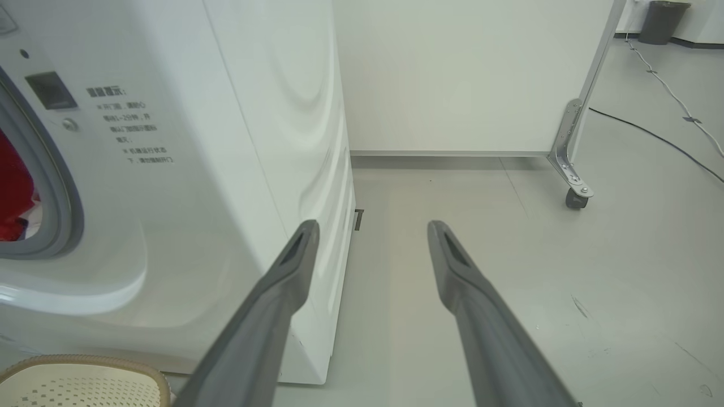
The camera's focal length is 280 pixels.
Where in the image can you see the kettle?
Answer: Kettle not visible
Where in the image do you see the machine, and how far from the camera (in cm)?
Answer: (254, 112), 20.8 centimetres
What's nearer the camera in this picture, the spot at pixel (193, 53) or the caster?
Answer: The spot at pixel (193, 53)
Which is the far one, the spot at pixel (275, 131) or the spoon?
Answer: Not found
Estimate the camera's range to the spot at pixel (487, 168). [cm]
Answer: 89.5 centimetres
